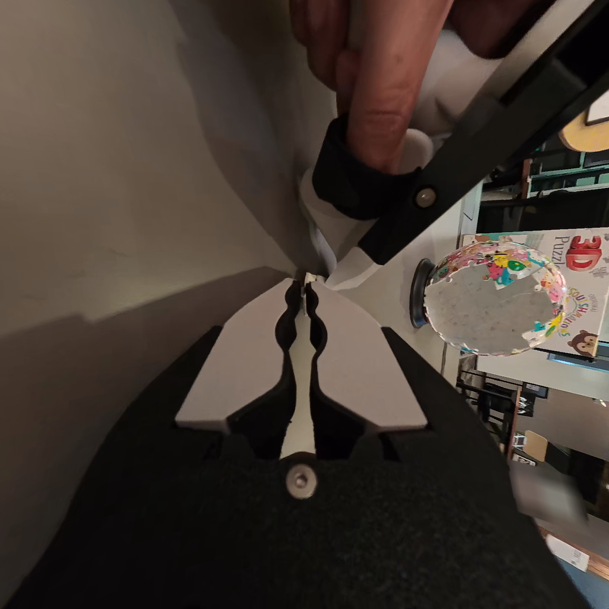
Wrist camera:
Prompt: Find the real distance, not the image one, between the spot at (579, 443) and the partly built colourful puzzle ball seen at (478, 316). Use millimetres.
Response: 7362 mm

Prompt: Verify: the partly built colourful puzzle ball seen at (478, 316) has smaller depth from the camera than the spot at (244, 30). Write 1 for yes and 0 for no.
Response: 0

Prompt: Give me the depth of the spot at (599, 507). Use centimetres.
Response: 470.4 cm

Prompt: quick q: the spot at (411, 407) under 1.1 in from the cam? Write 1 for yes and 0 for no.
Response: 0

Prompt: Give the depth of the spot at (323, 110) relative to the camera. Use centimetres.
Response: 15.0 cm

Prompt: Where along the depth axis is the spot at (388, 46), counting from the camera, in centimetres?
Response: 7.1 cm

